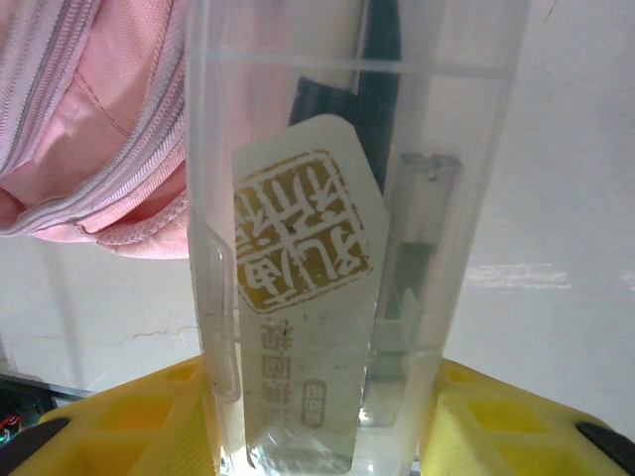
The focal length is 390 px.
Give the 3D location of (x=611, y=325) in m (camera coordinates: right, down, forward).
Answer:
(0.120, 0.035, 0.156)

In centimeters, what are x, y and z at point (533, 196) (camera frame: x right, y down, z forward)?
(8.6, -1.6, 15.3)

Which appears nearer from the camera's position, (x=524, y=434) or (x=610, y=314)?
(x=524, y=434)

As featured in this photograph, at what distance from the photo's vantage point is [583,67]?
0.134 meters

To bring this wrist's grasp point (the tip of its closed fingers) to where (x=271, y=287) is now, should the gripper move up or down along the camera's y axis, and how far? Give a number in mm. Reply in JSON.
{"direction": "up", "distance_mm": 25}

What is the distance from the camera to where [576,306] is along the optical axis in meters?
0.159

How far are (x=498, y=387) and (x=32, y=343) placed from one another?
1.398ft

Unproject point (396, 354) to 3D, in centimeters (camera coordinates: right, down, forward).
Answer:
(1.6, 2.2, 7.5)

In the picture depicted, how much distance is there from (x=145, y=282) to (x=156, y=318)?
0.094ft

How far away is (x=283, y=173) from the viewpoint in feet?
0.208

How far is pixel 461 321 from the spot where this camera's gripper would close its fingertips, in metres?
0.111

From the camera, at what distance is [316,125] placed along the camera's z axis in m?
0.062

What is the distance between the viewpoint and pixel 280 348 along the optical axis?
0.072m

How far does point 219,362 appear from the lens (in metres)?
0.077

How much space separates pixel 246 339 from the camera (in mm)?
73

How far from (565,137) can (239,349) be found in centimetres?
13.9

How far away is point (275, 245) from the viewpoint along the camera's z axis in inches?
2.61

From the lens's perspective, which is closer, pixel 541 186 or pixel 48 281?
pixel 541 186

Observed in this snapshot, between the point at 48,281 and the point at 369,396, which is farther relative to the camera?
the point at 48,281

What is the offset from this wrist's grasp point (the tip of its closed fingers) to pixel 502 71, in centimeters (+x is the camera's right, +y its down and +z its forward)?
(6.5, -9.3, 4.4)

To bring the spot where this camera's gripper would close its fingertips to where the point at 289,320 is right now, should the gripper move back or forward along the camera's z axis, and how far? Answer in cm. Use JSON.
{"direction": "back", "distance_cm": 2.4}

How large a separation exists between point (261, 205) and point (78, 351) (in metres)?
0.350

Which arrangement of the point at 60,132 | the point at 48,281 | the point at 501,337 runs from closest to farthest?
the point at 501,337 < the point at 60,132 < the point at 48,281

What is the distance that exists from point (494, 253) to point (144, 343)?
25.2 centimetres

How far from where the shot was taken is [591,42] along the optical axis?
13.0cm

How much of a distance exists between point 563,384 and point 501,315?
0.041 metres

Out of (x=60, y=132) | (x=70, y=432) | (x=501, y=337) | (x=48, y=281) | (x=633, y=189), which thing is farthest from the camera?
(x=48, y=281)
